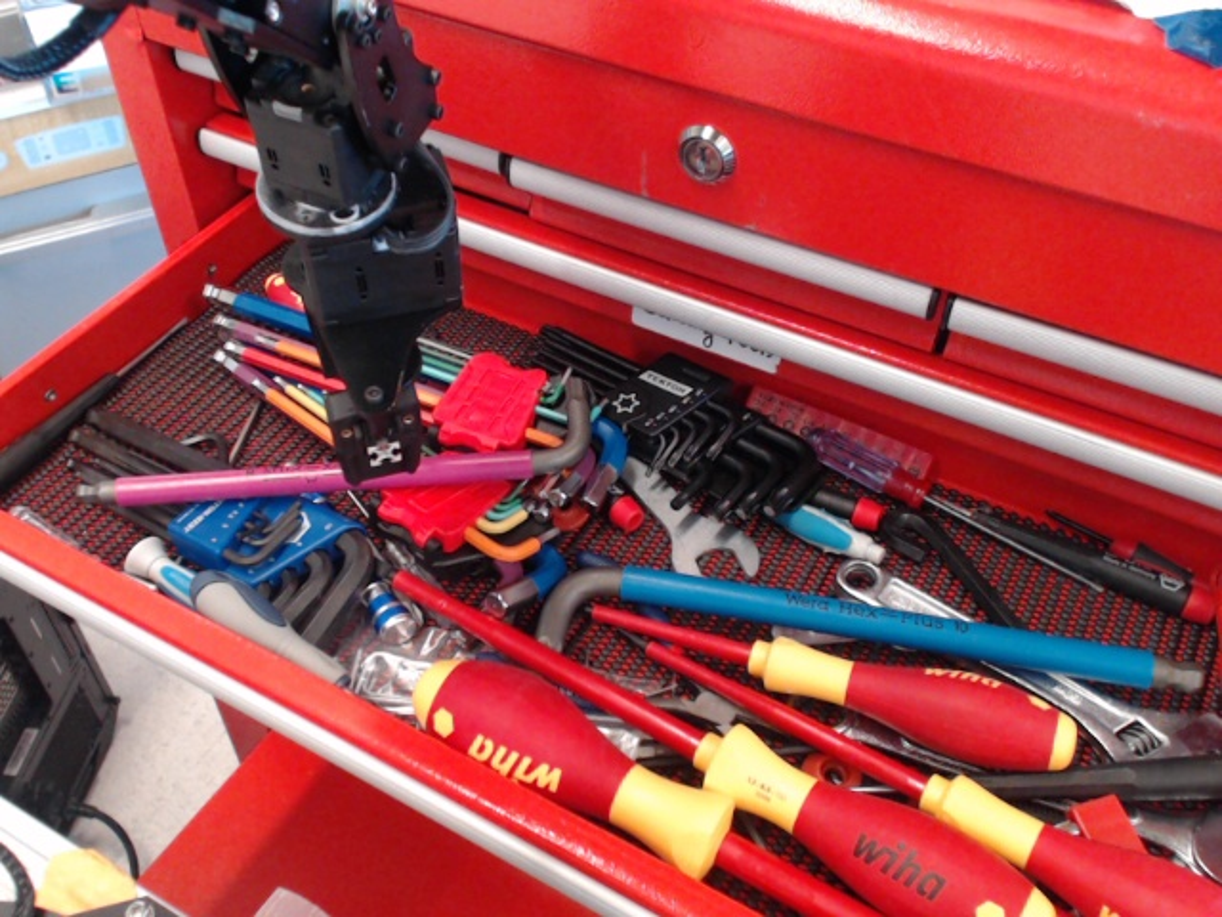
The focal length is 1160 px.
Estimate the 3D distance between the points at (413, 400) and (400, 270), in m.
0.04
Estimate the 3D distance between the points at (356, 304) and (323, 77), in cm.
7.3
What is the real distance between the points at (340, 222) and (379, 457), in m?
0.07
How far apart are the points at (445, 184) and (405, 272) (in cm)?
3.0
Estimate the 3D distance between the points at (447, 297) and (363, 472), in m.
0.07
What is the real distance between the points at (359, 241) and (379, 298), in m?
0.03
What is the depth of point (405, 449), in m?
0.39
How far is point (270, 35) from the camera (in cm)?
24.8
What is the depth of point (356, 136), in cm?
30.8
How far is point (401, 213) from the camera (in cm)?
33.1
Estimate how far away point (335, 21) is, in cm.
26.9
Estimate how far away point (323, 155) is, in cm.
30.7
